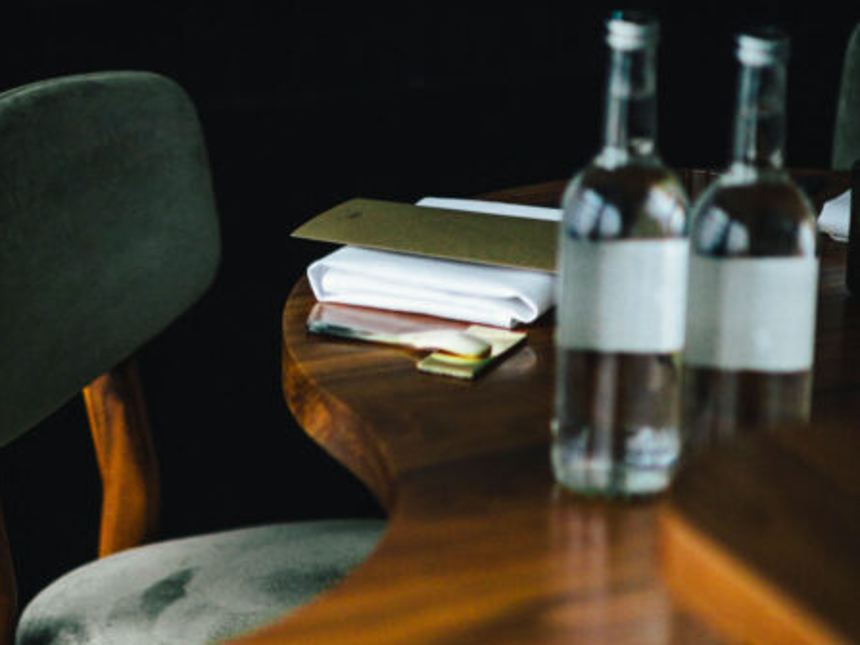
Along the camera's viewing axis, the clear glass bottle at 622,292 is 6.7 ft out.
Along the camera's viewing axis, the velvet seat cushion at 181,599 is 8.9 ft out.
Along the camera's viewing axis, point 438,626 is 6.4 ft out.
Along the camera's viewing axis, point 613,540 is 6.8 ft out.
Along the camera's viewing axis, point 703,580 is 6.0 ft out.
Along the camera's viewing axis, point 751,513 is 6.1 ft out.
